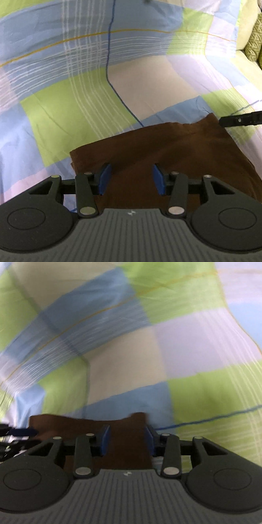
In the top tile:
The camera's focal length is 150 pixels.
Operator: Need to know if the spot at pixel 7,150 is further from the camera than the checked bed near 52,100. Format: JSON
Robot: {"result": false}
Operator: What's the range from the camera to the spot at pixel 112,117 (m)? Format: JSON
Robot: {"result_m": 0.213}
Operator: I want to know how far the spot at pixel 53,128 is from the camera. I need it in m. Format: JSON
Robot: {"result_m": 0.187}
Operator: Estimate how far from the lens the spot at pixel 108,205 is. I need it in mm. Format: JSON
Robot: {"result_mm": 143}
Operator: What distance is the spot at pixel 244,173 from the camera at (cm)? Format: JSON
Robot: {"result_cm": 17.3}
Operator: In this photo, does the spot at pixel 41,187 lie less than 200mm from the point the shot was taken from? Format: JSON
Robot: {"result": true}
